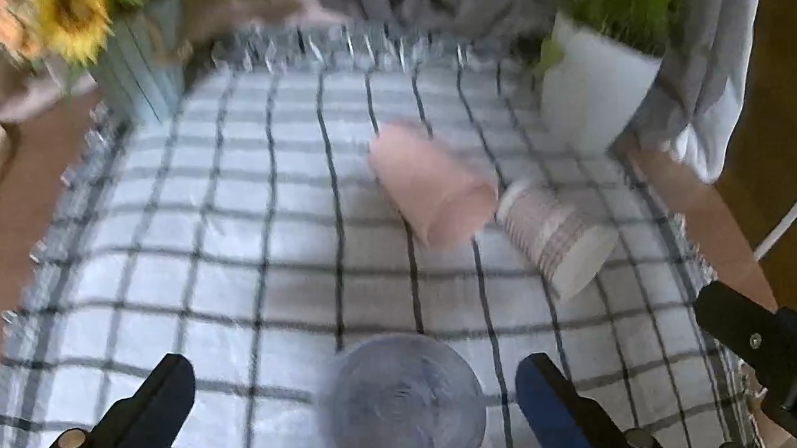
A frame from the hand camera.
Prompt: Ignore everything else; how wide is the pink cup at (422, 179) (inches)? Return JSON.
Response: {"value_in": 2.5}

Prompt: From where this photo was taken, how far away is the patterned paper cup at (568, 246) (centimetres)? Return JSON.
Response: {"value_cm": 27.0}

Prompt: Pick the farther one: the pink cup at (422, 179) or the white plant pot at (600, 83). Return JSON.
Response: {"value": "white plant pot"}

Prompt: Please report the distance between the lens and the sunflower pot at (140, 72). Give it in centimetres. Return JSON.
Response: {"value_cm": 36.9}

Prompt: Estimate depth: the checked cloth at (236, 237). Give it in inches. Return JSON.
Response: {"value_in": 13.1}

